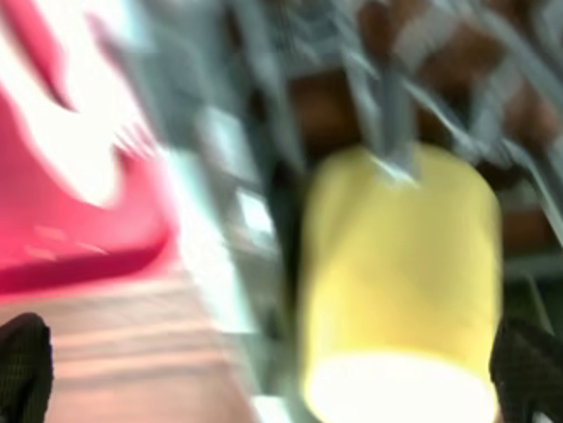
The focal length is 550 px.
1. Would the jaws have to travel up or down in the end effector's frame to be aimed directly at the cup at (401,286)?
down
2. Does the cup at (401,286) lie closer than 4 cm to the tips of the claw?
no
